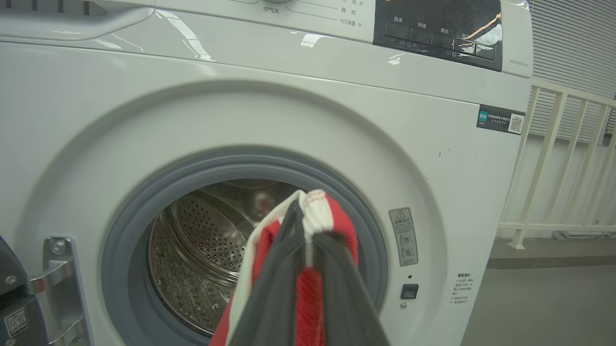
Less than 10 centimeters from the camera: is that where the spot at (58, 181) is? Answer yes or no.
No
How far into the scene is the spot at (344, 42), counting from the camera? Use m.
0.214 meters or so.
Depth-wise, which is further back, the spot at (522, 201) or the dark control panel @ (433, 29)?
The spot at (522, 201) is more distant.
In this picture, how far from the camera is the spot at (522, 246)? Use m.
1.456 meters.
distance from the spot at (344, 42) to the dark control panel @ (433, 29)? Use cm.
I get 9.1 centimeters.
